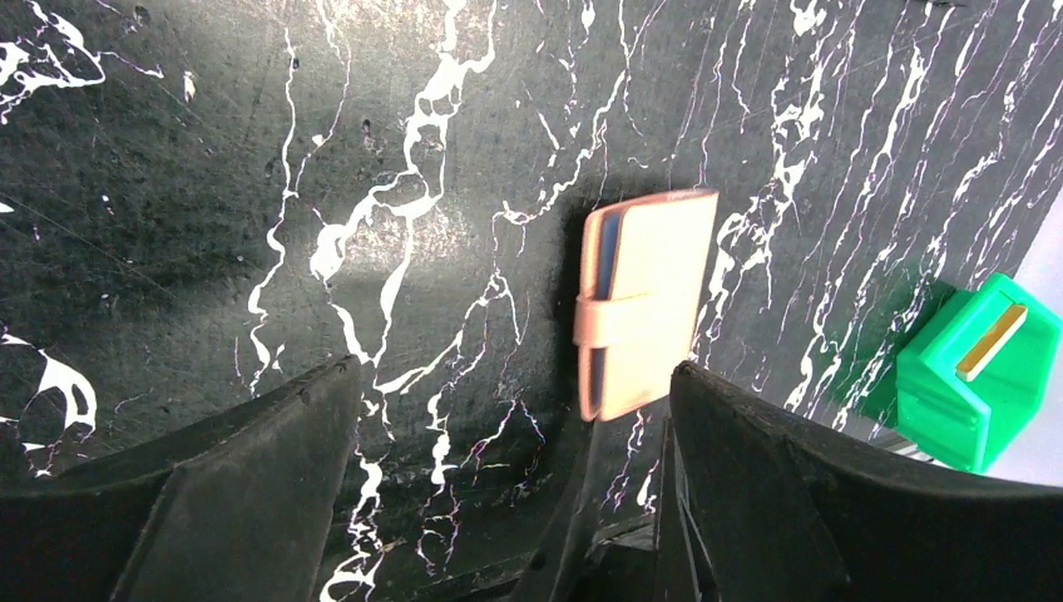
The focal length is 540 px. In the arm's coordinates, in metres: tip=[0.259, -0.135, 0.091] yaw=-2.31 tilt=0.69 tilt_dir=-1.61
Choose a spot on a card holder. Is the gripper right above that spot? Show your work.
Card holder: pixel (647, 235)
Going straight down, the gripper lands at: (407, 275)
Gap right in the image ≈ 0.104 m
Gap up in the image ≈ 0.004 m
Image right, in the arm's axes = (cos(yaw), sin(yaw)) = (cos(-2.31), sin(-2.31)) = (-0.674, -0.739)
Image up, in the arm's axes = (-sin(yaw), cos(yaw)) = (0.739, -0.674)
Move = gap right × image right + gap up × image up = 0.104 × (-0.674, -0.739) + 0.004 × (0.739, -0.674) = (-0.067, -0.080) m
Target = tip + move = (0.259, -0.135) + (-0.067, -0.080) = (0.192, -0.215) m
Distance to move = √((-0.067)² + (-0.080)²) = 0.104 m
Lined up (within 0.02 m)? 0.104 ≥ 0.02, so no
